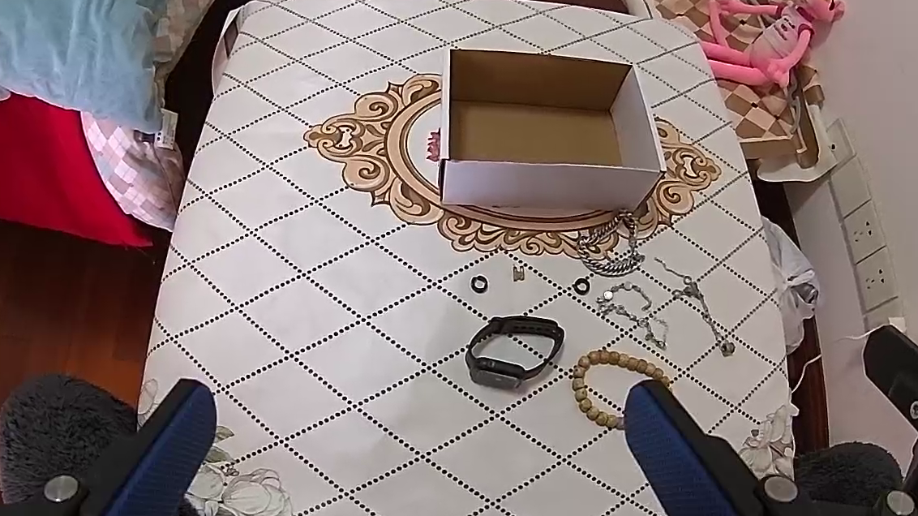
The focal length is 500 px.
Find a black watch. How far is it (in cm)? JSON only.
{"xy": [491, 372], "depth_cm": 36.9}
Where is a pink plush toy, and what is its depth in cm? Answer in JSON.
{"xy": [802, 17], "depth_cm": 66.3}
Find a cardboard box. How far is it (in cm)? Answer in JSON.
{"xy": [536, 131], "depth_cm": 46.2}
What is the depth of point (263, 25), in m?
0.532
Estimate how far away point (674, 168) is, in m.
0.448
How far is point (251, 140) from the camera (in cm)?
46.0
